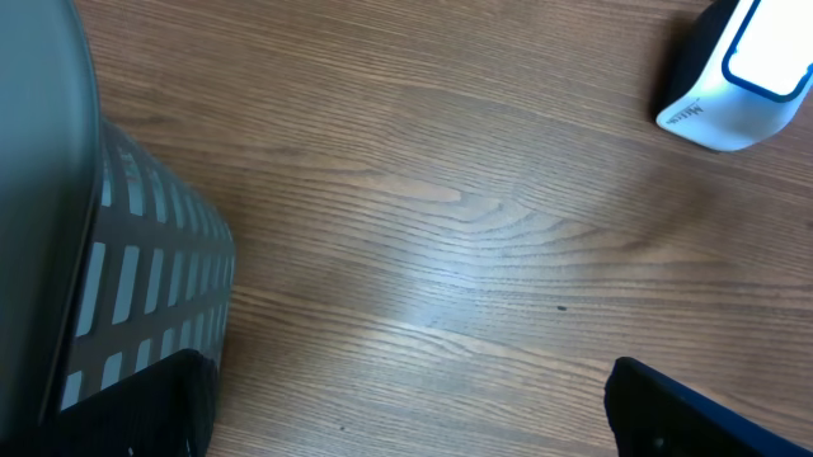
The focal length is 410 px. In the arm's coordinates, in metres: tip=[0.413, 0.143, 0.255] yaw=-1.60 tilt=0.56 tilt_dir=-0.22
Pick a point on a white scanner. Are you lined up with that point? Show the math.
White scanner: pixel (738, 89)
Where the gripper would land: (370, 298)
Error right in the image ~ 0.293 m
Error up in the image ~ 0.174 m
Image right, in the arm's axes = (cos(yaw), sin(yaw)) = (cos(-1.60), sin(-1.60)) = (-0.029, -1.000)
Image up, in the arm's axes = (-sin(yaw), cos(yaw)) = (1.000, -0.029)
Move = error right * image right + error up * image up = 0.293 * (-0.029, -1.000) + 0.174 * (1.000, -0.029) = (0.166, -0.298) m
Target = tip + move = (0.413, 0.143) + (0.166, -0.298) = (0.579, -0.155) m
Length of the move = sqrt(0.166**2 + (-0.298)**2) = 0.341 m
Lined up (within 0.02 m)? 0.341 >= 0.02, so no
